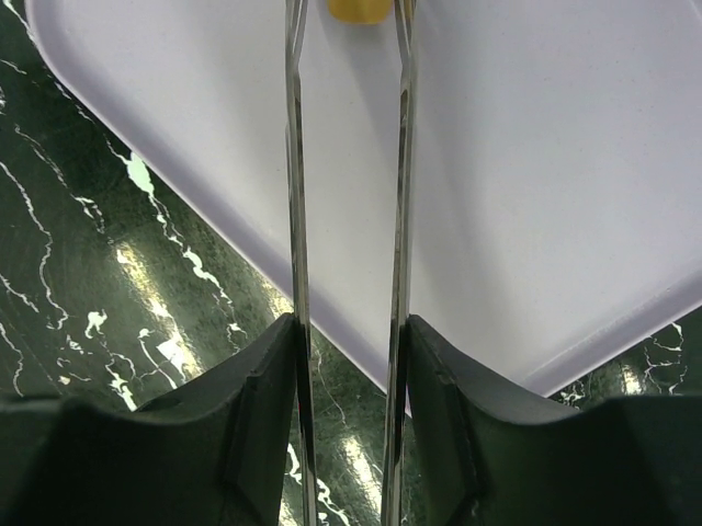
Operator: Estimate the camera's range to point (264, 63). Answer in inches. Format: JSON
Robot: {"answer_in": 7.4}
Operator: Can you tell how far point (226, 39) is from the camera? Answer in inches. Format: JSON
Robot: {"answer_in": 7.3}
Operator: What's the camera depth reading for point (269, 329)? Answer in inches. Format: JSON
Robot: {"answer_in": 5.0}
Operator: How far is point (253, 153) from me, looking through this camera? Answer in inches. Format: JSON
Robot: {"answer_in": 8.0}
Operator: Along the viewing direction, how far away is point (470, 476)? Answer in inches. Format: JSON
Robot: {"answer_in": 2.6}
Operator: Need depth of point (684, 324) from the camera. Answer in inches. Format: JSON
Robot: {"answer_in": 8.8}
